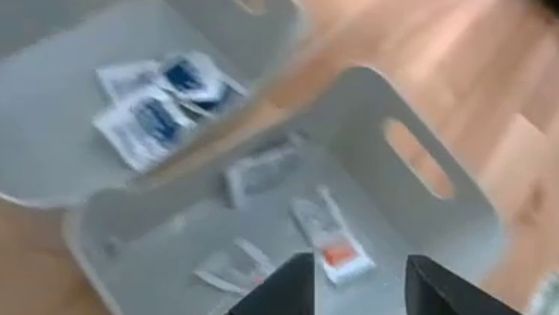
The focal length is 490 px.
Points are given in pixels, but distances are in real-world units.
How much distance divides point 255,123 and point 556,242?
0.259 metres

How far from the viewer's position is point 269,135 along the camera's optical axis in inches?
11.34

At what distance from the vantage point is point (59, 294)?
0.259 metres

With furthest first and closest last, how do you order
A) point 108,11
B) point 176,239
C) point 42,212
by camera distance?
1. point 108,11
2. point 176,239
3. point 42,212

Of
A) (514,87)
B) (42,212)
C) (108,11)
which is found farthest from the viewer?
(514,87)

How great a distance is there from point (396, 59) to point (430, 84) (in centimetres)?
3.7

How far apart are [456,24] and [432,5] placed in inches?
1.19

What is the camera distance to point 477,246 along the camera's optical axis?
26.5 cm

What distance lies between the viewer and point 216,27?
353 mm

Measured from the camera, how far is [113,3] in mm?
357

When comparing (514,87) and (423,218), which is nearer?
(423,218)

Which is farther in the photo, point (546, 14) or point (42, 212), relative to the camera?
point (546, 14)

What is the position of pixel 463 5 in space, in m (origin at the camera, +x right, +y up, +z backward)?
(0.188, 0.154, -0.491)

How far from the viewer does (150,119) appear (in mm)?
310

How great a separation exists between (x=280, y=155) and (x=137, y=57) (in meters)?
0.123

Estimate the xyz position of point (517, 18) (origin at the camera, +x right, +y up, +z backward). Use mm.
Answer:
(254, 147, -509)

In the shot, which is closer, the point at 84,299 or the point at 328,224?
the point at 84,299

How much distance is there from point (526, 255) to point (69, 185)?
12.81 inches

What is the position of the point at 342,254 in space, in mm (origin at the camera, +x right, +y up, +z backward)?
(41, -63, -308)

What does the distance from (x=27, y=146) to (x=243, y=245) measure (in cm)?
13.7

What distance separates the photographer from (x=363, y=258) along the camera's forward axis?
1.014 feet

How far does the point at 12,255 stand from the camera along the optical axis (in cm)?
26.3

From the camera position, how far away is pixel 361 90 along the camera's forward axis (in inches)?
11.78
